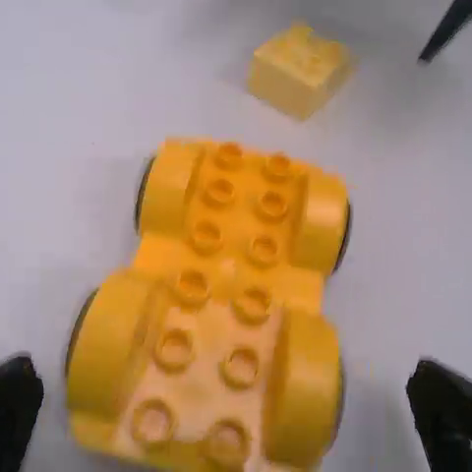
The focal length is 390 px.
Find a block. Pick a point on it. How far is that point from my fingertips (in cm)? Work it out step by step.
Where the fingertips would meet: pixel (222, 379), depth: about 9.5 cm
Block: pixel (301, 68), depth: about 16.0 cm
Ahead = object depth - fingertip depth = 16.0 - 9.5 = 6.5 cm
Right of the fingertips: about 3.3 cm
Down from the fingertips: about -10.6 cm
Straight-line distance = sqrt(ahead^2 + right^2 + down^2) = sqrt(6.5^2 + 3.3^2 + (-10.6)^2) = 12.9 cm
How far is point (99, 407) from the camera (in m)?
0.079
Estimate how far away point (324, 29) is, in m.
0.222
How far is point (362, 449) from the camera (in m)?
0.103
